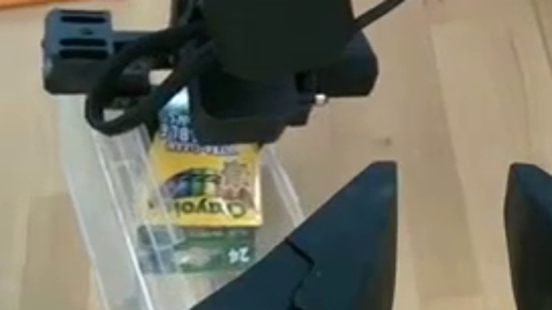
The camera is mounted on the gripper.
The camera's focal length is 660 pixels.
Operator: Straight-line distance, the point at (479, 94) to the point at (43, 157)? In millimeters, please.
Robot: ~352 millimeters
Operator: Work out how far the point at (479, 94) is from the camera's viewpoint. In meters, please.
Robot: Roughly 0.522 meters.
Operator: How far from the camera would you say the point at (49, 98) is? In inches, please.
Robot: 22.7 inches or so.
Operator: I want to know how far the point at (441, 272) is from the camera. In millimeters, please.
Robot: Roughly 480 millimeters from the viewpoint.
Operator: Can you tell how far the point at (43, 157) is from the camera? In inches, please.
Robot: About 22.0 inches.
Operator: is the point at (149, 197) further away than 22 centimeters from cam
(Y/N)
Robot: Y.
